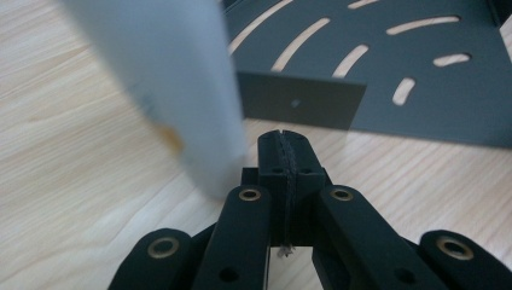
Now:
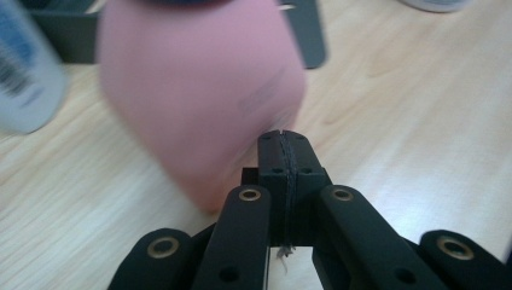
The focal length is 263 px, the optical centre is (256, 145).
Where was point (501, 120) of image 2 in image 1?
out of view
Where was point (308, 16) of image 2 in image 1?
[493, 71]
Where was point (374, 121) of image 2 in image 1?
out of view
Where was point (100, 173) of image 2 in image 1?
hidden
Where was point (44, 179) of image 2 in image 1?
hidden
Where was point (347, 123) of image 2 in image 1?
out of view
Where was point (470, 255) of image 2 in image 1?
on the gripper
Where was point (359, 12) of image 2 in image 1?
out of view
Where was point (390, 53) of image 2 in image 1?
out of view
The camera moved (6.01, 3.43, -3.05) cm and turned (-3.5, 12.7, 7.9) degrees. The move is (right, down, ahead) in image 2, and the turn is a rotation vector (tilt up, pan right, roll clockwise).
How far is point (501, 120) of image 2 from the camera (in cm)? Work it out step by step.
Same point in image 1: out of view, so can't triangulate
Estimated depth ≈ 19.2 cm
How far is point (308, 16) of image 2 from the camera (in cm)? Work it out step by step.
Same point in image 1: (493, 71)
Lens distortion: small
Without the rotation = (493, 71) rotated by (3.5, -12.7, -7.9) degrees = (396, 41)
Parallax in x = 396 - 308 = 88 px
Pixels from centre = 396 - 256 = 140 px
Depth = (focal length × move right - pixels from centre × move ahead) / parallax = (263 × 6.01 - 140 × (-3.05)) / 88 = (1580.63 - (-427)) / 88 = 2007.63 / 88 = 22.8 cm
